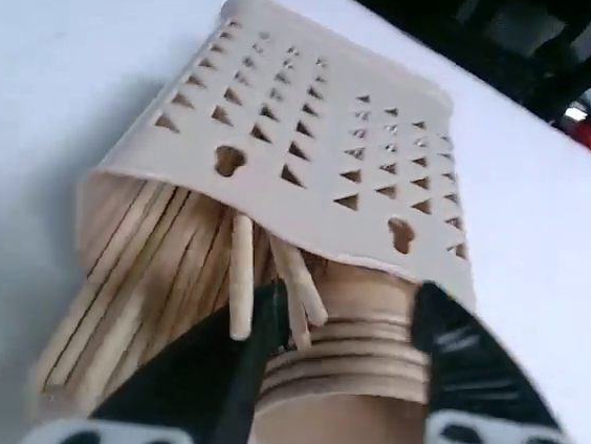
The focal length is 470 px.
Q: What's the camera's distance to the point at (15, 183)? [cm] Number only.
A: 23.5
Q: Tell me the distance from the camera to the point at (162, 20). [cm] Number only.
A: 33.6
Q: Find how much deeper the point at (97, 251) is than the point at (231, 355) in this image. [cm] Number only.
A: 9.9
Q: Let me know the depth of the point at (21, 336). [cm] Number only.
A: 19.9
Q: Where along the depth axis is the point at (486, 92), counting from the camera? [cm] Number only.
A: 42.6
Q: Work out how far the point at (528, 162) is from the camera's viewpoint. [cm] Number only.
A: 38.8
Q: How far off is the point at (97, 251) from the point at (486, 92)? [cm] Number only.
A: 36.6
